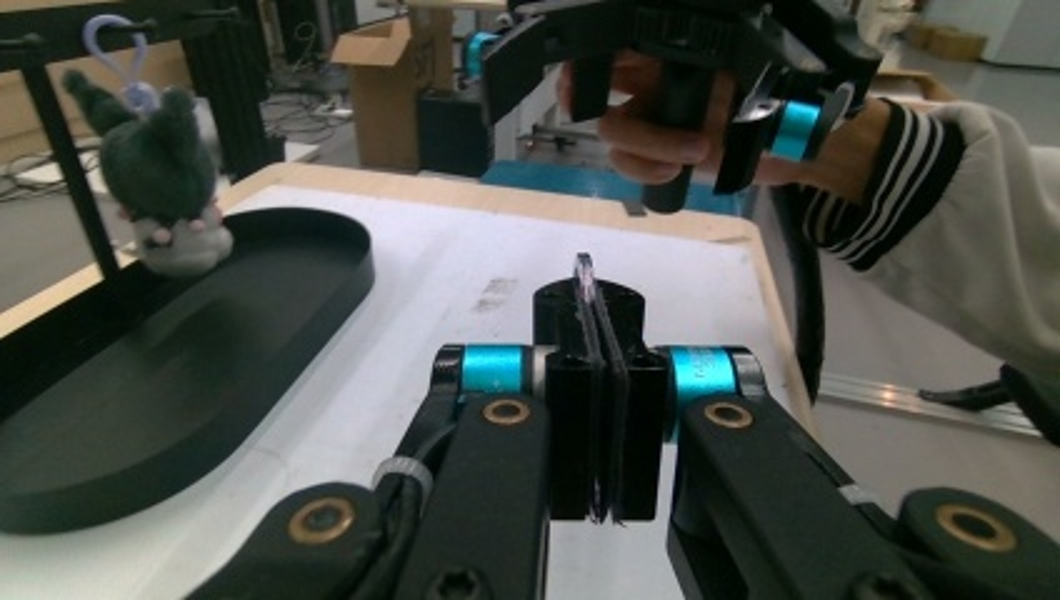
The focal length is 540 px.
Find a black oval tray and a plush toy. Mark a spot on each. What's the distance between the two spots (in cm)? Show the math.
Black oval tray: at (153, 368), depth ≈ 33.9 cm
Plush toy: at (156, 166), depth ≈ 32.2 cm
Difference in the image plane ≈ 12.4 cm
Depth difference = 33.9 − 32.2 = 1.7 cm
Straight-line distance = √(difference in the image plane² + depth difference²) = √(12.4² + 1.7²) = 12.5 cm
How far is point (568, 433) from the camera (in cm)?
8.0
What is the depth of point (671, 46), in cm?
20.5
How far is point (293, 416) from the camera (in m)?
0.313
